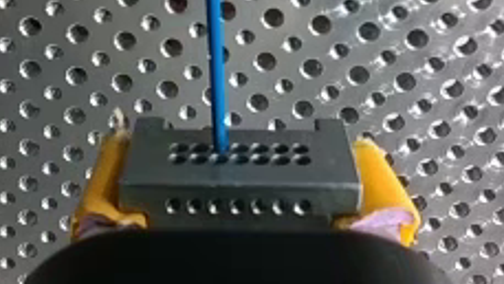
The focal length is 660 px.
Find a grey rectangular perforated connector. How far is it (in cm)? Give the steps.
Location: (282, 181)
Opposite edges: (124, 173), (355, 173)
Size in pixels = 355 - 124 = 231 px
True size ≈ 4.0 cm
Distance = focal length × true size / size in pixels = 660 × 4.0 / 231 = 11.4 cm
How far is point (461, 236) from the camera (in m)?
0.314
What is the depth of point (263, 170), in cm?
11.7
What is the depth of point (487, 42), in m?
0.273
